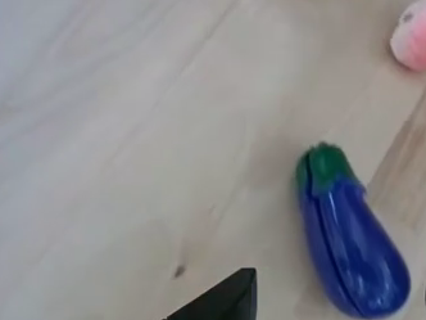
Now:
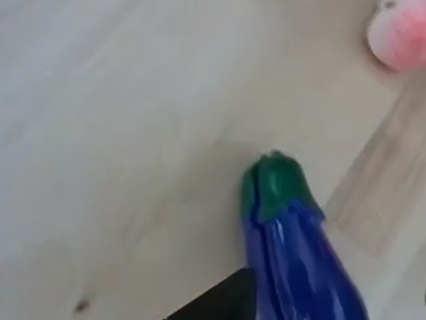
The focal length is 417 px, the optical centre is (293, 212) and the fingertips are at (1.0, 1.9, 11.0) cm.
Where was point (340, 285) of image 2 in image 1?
[384, 247]
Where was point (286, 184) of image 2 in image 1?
[332, 166]
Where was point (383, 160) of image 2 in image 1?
[413, 146]
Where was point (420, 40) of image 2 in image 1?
out of view
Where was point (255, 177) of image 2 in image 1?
[307, 163]
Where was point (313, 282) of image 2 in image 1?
[361, 244]
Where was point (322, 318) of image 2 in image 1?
[371, 273]
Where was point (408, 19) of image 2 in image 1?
[423, 28]
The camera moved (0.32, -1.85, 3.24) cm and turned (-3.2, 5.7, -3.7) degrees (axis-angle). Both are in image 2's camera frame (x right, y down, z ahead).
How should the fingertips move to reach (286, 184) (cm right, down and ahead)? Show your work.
Match in image 1: (332, 166)
Lens distortion: small
With the camera's turn undone = (332, 166) rotated by (3.2, -5.7, 3.7) degrees = (294, 144)
Parallax in y = 144 - 184 = -40 px
Pixels from centre = 144 - 212 = -68 px
Depth = (focal length × move down - pixels from centre × move ahead) / parallax = (417 × (-1.85) - (-68) × 3.24) / (-40) = (-771.45 - (-220.32)) / (-40) = -551.13 / (-40) = 13.8 cm
Right of the camera = (x - centre x) × depth / focal length = (286 - 293) × 13.8 / 417 = -0.2 cm
Down from the camera = (y - centre y) × depth / focal length = (184 - 212) × 13.8 / 417 = -0.9 cm
From the fingertips = (right, down, depth) - fingertips = (-0.2, -0.9, 13.8) - (1.0, 1.9, 11.0) = (-1.2, -2.8, 2.8) cm
Is that point where the fingertips would close? no
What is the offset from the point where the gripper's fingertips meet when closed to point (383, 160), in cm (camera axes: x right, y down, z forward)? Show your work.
Match in image 1: (413, 146)
Lens distortion: small
With the camera's turn undone = (413, 146) rotated by (3.2, -5.7, 3.7) degrees = (375, 130)
Parallax in y = 130 - 160 = -30 px
Pixels from centre = 130 - 212 = -82 px
Depth = (focal length × move down - pixels from centre × move ahead) / parallax = (417 × (-1.85) - (-82) × 3.24) / (-30) = (-771.45 - (-265.68)) / (-30) = -505.77 / (-30) = 16.9 cm
Right of the camera = (x - centre x) × depth / focal length = (383 - 293) × 16.9 / 417 = 3.6 cm
Down from the camera = (y - centre y) × depth / focal length = (160 - 212) × 16.9 / 417 = -2.1 cm
From the fingertips = (right, down, depth) - fingertips = (3.6, -2.1, 16.9) - (1.0, 1.9, 11.0) = (2.6, -4.0, 5.9) cm
Is that point where the fingertips would close? no
